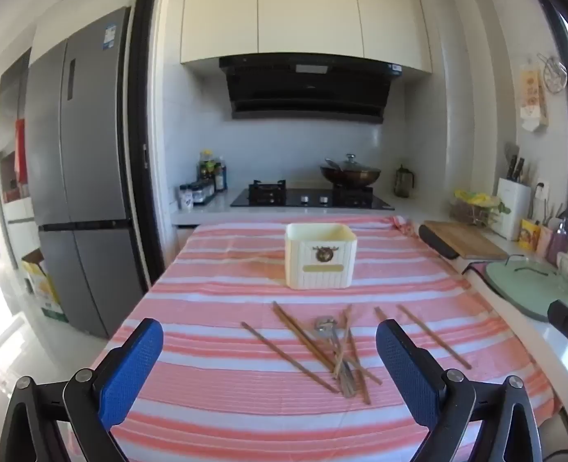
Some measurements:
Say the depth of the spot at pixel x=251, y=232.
0.959 m
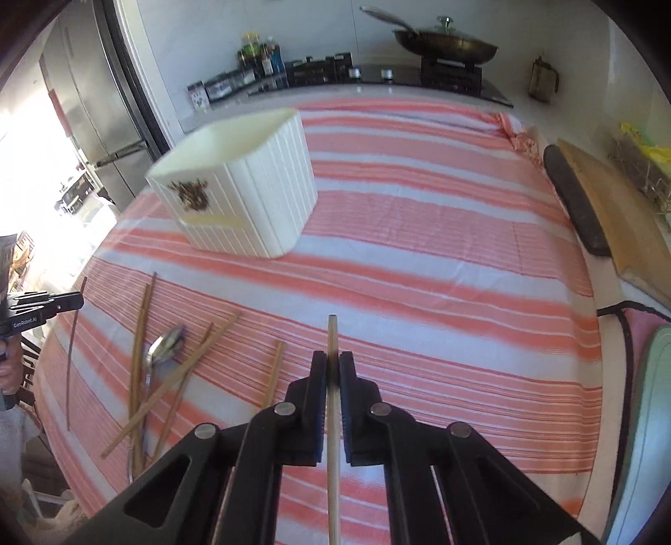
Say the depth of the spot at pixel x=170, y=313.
0.263 m
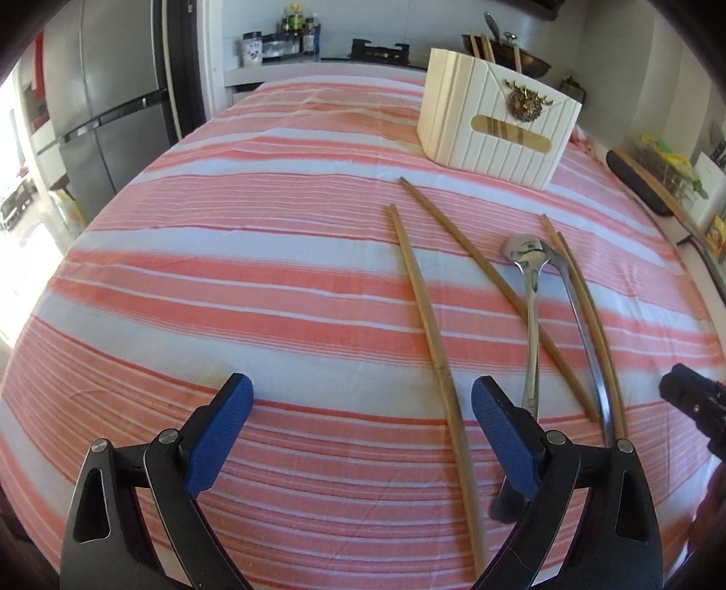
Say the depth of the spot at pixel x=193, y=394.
0.109 m
